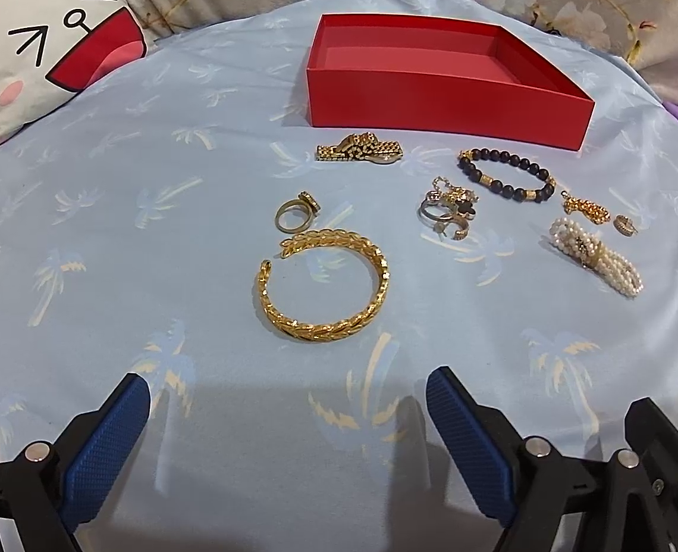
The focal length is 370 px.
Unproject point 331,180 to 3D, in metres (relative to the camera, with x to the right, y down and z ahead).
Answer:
(-0.004, -0.059, 0.219)

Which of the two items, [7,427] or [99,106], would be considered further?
[99,106]

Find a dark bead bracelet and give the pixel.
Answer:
(505, 174)

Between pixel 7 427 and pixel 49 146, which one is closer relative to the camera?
pixel 7 427

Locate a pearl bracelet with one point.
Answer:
(593,263)

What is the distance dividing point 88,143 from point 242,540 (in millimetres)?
350

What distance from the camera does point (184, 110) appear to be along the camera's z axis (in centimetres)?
30.5

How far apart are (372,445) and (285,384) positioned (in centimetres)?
4.0

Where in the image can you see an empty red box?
[439,105]

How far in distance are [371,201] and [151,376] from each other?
0.480ft

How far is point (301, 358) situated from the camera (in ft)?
0.461

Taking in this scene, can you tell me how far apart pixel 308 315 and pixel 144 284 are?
0.084 meters

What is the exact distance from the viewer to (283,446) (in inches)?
4.60

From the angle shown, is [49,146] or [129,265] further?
[49,146]

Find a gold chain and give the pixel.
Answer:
(586, 208)

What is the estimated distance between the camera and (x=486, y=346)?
0.142 meters

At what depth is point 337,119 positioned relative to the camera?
262 millimetres

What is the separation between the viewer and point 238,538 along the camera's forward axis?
0.093 meters

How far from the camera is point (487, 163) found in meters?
0.239

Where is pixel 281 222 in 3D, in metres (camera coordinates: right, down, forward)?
(-0.030, -0.029, 0.192)

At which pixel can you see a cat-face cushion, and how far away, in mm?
(38, 60), 304 mm

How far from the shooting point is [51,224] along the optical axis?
0.195 m

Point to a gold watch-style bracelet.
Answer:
(358, 150)
